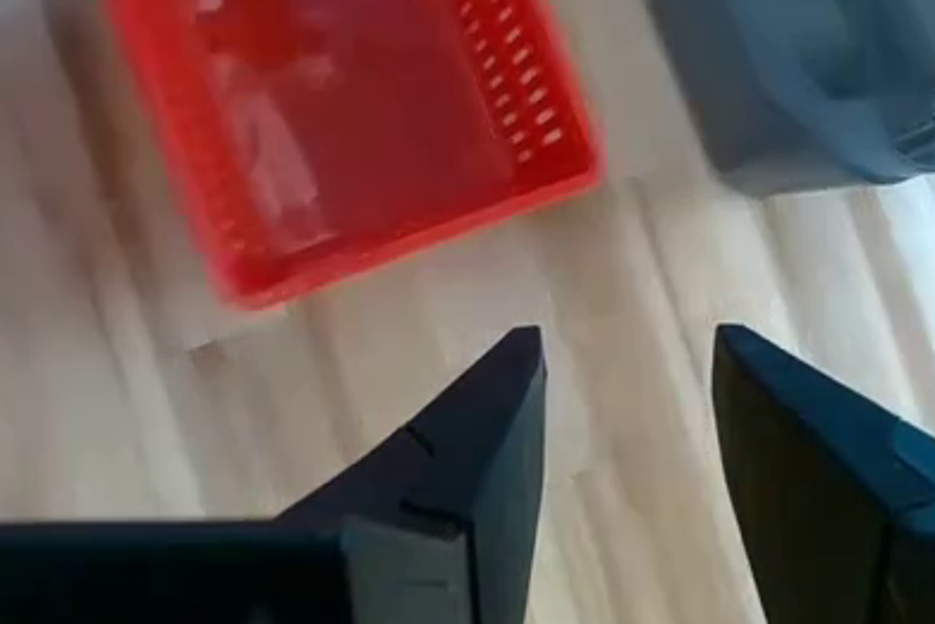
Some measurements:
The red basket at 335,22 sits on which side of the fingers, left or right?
Left.
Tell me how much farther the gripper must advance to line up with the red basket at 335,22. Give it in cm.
Around 19.0 cm.
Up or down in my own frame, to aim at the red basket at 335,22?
Up.
